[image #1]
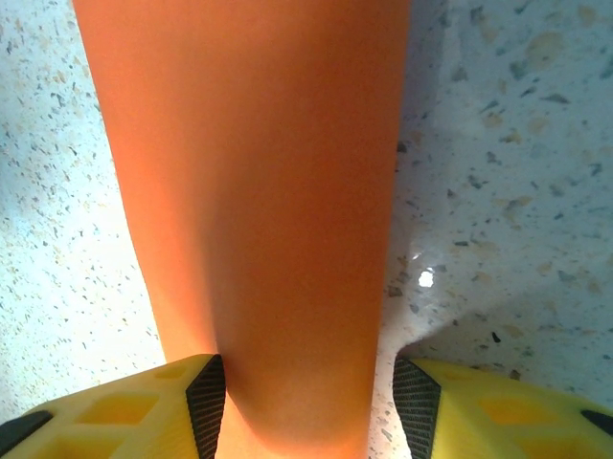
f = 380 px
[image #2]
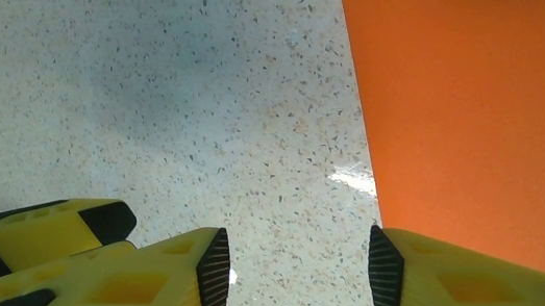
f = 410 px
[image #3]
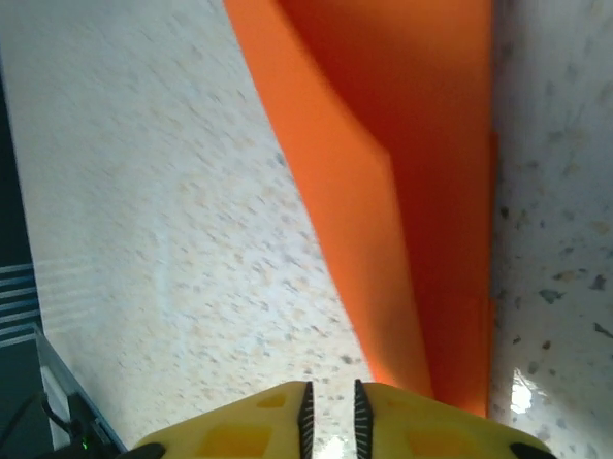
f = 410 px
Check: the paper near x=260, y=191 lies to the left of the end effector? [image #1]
Yes.
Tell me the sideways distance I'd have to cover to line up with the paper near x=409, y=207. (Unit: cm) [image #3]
right by 1.9
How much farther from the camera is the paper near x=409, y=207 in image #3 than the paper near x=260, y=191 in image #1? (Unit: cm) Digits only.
2.7
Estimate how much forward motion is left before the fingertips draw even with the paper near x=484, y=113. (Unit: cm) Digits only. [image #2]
8.2
